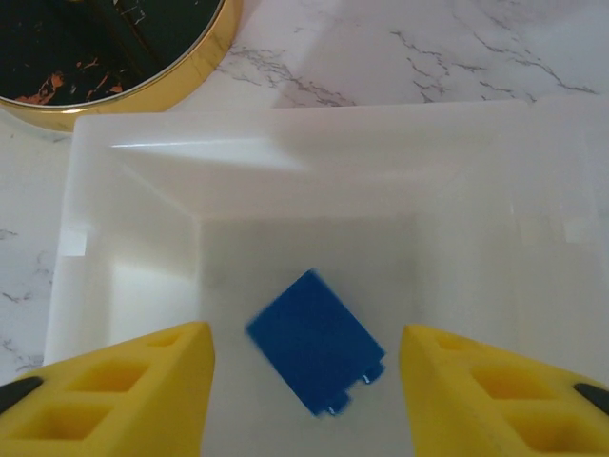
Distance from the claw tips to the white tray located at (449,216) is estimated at 4 in.
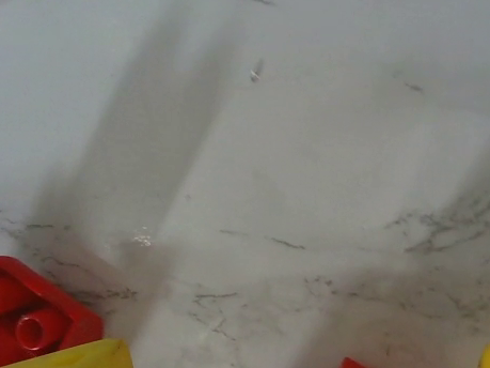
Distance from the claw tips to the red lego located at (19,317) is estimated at 3 in.
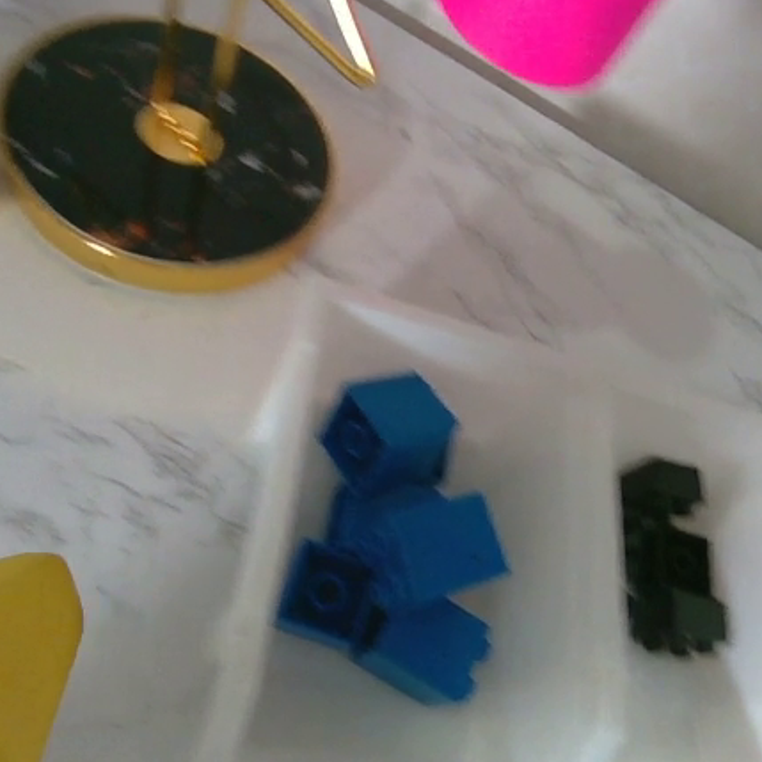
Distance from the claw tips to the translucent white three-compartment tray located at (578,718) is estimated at 6 in.
